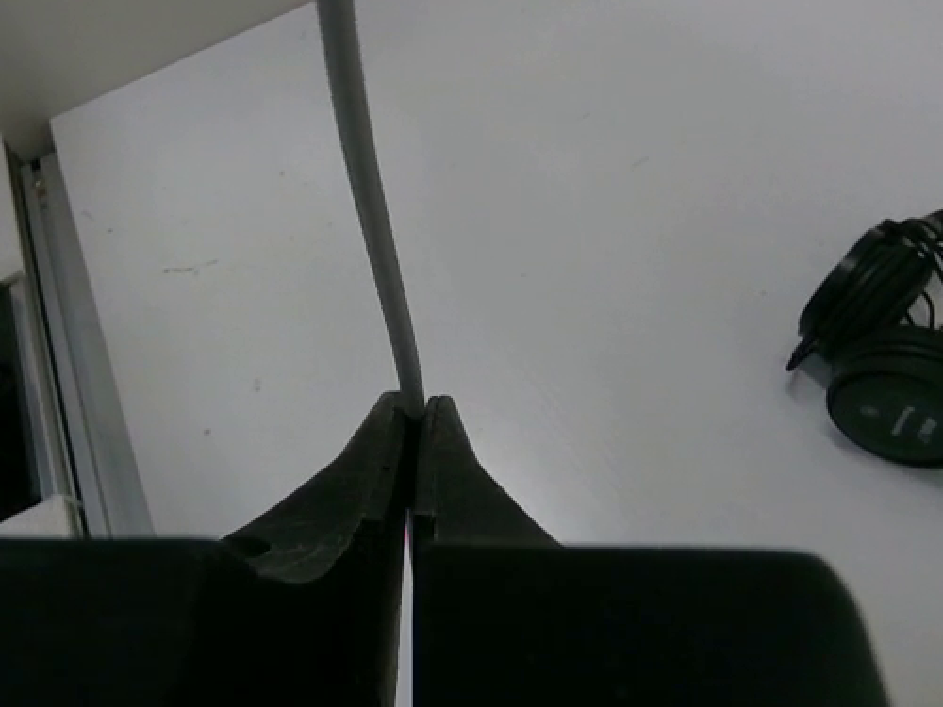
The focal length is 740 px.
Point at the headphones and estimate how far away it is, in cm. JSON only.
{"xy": [923, 396], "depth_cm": 32.5}
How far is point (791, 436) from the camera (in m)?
0.38
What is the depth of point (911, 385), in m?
0.33
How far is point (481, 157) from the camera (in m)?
0.54
